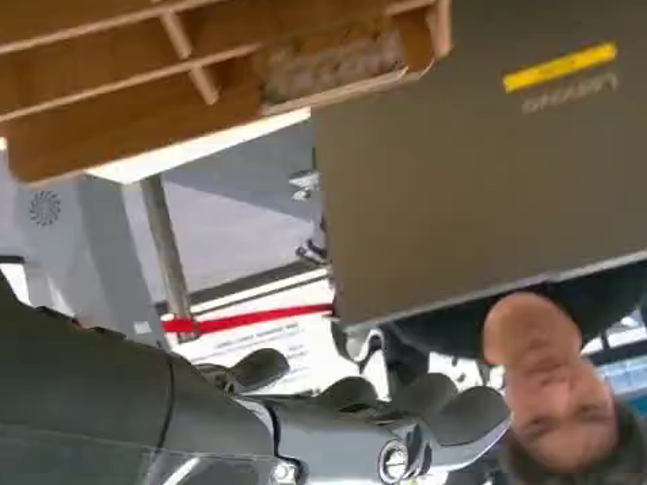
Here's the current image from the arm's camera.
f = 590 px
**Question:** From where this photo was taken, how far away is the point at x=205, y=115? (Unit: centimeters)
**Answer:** Roughly 25.8 centimeters.

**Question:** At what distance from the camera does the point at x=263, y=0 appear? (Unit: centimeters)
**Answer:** The depth is 23.1 centimeters.

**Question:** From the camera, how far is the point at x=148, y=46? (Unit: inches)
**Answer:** About 9.2 inches.

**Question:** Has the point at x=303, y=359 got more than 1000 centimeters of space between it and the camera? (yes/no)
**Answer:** no

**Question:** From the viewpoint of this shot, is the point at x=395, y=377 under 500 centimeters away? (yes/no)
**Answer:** yes

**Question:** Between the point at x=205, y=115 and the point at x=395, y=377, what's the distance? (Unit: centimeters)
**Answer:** The distance is about 183.7 centimeters.

